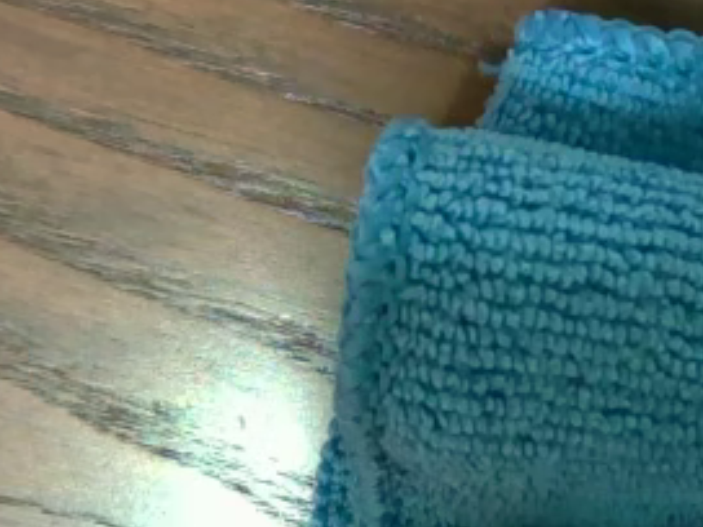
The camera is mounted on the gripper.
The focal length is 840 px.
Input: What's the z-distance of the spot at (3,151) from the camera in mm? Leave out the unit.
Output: 102
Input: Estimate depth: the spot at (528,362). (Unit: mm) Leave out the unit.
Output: 76
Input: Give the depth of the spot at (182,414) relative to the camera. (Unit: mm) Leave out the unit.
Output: 102
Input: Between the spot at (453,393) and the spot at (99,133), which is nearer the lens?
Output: spot at (453,393)
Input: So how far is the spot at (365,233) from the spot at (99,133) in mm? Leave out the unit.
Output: 35
